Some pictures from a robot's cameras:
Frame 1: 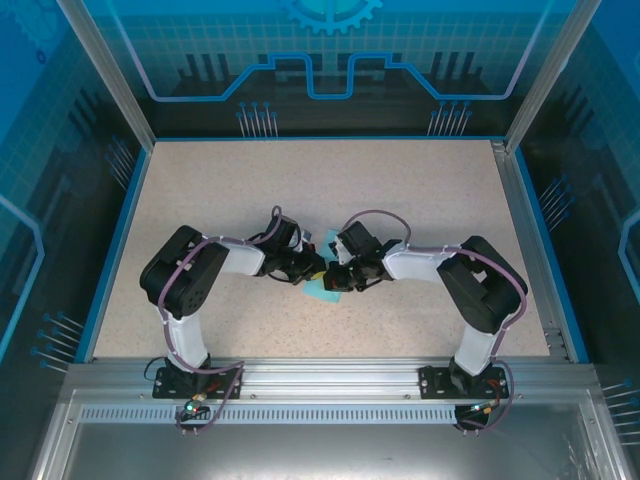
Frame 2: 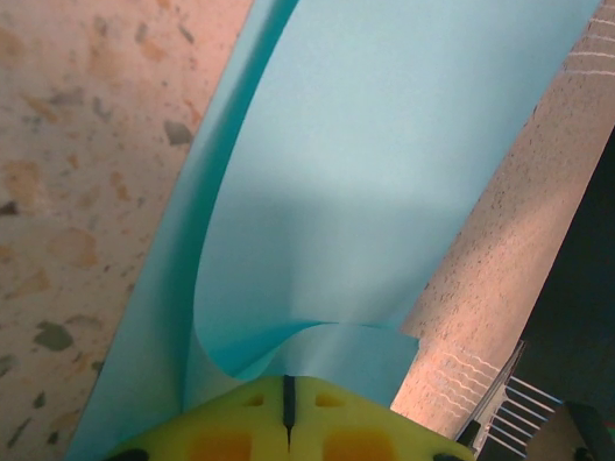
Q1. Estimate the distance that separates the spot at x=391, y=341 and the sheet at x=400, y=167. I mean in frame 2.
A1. 60 millimetres

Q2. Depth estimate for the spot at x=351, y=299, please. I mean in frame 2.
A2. 108 millimetres

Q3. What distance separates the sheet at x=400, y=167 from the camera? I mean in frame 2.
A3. 100 millimetres

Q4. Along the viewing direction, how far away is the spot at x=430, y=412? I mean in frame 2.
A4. 264 millimetres

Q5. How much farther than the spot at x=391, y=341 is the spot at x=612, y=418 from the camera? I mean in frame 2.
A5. 468 millimetres

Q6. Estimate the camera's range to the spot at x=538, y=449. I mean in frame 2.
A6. 135 millimetres

